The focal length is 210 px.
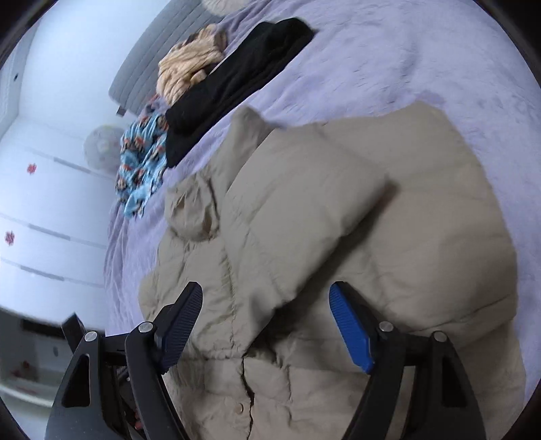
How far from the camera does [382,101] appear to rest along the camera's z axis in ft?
0.60

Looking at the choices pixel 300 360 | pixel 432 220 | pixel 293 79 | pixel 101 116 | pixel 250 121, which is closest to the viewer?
pixel 432 220

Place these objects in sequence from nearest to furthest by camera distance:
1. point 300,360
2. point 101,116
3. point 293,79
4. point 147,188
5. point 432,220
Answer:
1. point 432,220
2. point 300,360
3. point 293,79
4. point 147,188
5. point 101,116

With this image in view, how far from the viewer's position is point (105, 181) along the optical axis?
5.967 ft

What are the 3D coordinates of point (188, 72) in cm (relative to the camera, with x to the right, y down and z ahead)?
(-29.9, -63.3, 61.1)

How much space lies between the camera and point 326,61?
0.26 m

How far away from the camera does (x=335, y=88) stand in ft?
0.78

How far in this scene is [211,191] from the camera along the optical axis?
0.930 feet

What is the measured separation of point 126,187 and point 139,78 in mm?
1055

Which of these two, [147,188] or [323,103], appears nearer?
[323,103]

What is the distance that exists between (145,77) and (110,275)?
1.35 metres

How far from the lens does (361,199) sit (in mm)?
130

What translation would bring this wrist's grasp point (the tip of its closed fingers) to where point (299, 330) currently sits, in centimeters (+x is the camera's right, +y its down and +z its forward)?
(3.2, 5.5, 5.2)

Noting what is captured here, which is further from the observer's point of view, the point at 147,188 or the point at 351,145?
the point at 147,188

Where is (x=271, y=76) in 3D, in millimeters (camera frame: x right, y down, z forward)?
(16, -331, 356)

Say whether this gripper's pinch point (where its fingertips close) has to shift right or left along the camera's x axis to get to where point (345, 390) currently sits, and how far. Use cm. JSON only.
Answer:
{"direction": "right", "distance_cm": 6.4}

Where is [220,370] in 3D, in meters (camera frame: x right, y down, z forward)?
(-0.058, 0.185, 0.235)

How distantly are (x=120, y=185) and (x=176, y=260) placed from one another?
0.60 meters

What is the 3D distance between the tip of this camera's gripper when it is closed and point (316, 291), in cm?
6.4

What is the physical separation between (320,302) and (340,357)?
0.172 feet

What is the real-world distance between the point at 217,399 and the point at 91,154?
7.479 feet

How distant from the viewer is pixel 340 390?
0.13 metres

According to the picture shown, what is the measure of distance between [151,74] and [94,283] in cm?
181.1

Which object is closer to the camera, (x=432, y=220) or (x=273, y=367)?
(x=432, y=220)

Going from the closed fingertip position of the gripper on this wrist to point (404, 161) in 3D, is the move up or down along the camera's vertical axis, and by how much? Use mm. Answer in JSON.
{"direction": "up", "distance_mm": 94}

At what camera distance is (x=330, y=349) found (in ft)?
0.49

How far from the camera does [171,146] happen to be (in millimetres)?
549
